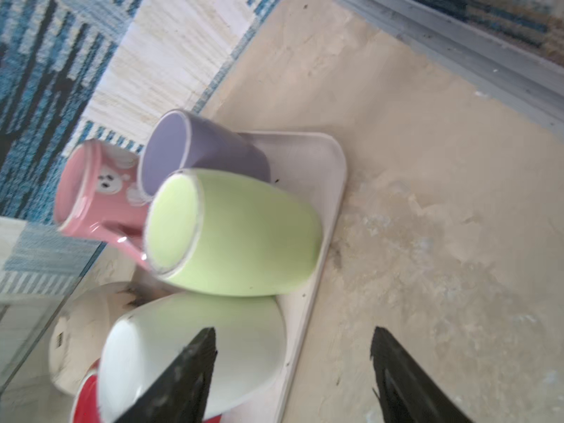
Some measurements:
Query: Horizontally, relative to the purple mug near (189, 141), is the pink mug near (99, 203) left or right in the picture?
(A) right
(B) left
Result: B
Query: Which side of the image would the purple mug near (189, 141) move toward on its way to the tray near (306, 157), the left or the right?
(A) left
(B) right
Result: B
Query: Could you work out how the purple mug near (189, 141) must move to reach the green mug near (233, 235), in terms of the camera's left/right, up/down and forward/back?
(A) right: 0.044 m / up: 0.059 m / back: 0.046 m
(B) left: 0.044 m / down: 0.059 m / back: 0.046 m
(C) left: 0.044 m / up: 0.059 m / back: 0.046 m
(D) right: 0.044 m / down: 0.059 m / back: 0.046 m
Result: D
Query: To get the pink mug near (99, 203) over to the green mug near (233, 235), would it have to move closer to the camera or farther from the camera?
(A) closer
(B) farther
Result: A
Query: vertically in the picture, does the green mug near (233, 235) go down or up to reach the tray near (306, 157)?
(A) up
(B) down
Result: A
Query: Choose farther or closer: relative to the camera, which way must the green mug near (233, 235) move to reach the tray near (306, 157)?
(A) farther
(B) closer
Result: A
